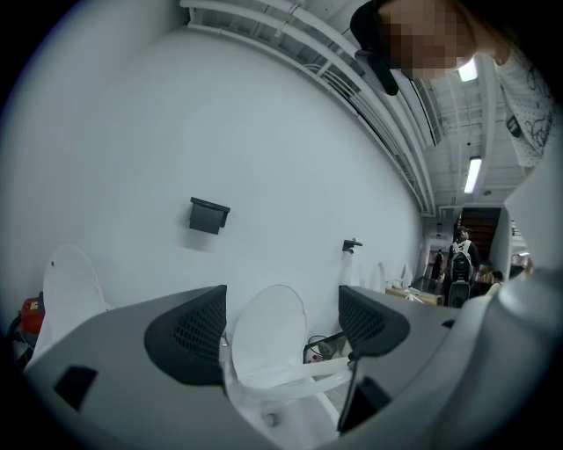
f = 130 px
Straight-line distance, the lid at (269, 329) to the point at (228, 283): 33.0 cm.
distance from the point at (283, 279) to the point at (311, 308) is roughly 42.1 cm
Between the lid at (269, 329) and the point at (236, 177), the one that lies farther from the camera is the point at (236, 177).
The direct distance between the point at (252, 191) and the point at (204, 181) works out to 25.2 cm.
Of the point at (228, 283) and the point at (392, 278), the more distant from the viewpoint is the point at (392, 278).
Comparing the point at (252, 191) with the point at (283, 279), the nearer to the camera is the point at (252, 191).
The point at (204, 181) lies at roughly 59.1 cm from the camera.
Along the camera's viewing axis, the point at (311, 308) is 94.9 cm out.
